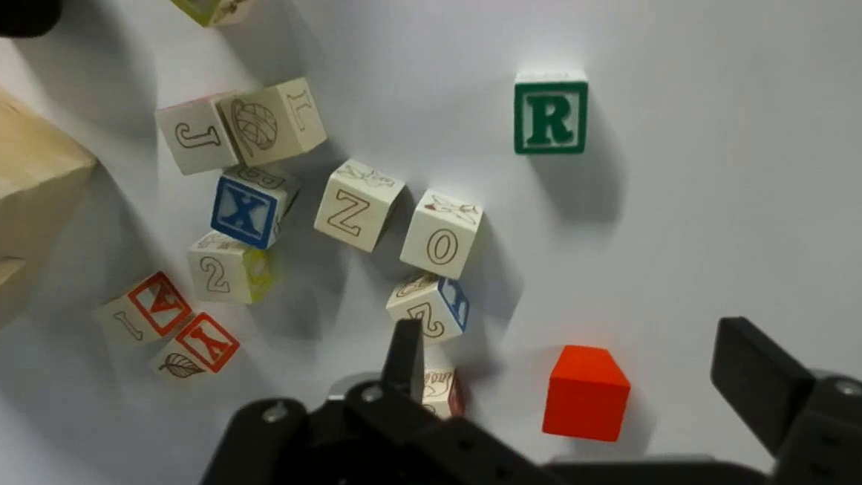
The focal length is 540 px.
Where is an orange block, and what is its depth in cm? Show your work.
Position in the image: (585, 397)
Edge pixels: (581, 438), (595, 347)
Span in pixels = √((595 - 581)² + (438 - 347)²) = 92 px
Real span ≈ 4.9 cm
Distance = focal length × real span / span in pixels = 540 × 4.9 / 92 = 28.8 cm
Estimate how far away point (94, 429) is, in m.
0.40
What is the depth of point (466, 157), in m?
0.27
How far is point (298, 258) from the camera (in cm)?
30.8
